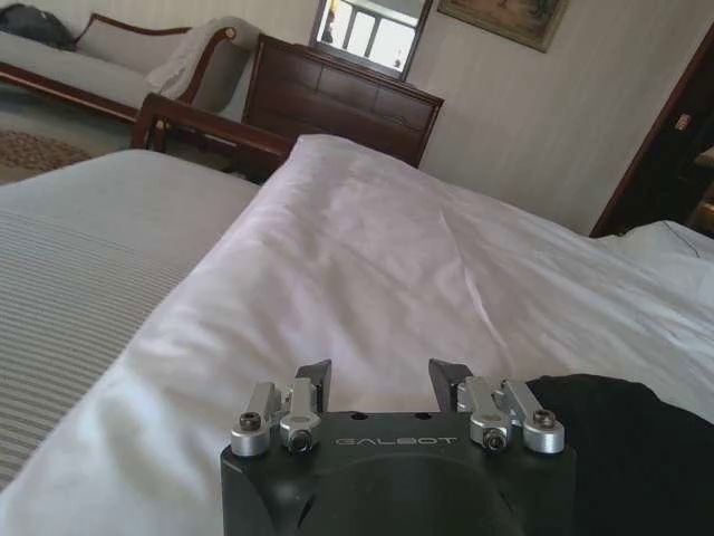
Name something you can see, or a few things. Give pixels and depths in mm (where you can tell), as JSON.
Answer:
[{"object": "black cloth", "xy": [625, 448]}, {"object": "pale ribbed bench", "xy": [78, 290], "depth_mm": 597}]

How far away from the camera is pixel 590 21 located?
2.903 m

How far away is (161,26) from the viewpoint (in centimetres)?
293.4

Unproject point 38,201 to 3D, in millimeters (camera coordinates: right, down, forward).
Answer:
(-576, -131, 782)

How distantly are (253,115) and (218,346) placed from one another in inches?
104.32

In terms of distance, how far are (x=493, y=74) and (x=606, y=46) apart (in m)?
0.765

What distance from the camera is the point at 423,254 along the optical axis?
63.5 cm

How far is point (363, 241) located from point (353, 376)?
323 mm

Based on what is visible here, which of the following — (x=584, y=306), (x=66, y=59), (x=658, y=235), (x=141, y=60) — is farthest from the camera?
(x=141, y=60)

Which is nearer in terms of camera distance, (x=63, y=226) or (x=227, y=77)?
(x=63, y=226)

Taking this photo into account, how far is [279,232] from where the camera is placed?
21.61 inches

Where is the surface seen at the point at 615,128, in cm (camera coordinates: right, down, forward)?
(185.7, -105.4, 316.6)

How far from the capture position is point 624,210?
10.622ft

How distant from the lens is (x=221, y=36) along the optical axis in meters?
2.302

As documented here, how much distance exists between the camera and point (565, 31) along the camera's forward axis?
9.609ft

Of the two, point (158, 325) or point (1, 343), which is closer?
point (158, 325)

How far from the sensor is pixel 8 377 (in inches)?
17.15

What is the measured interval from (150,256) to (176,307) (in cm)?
42.7
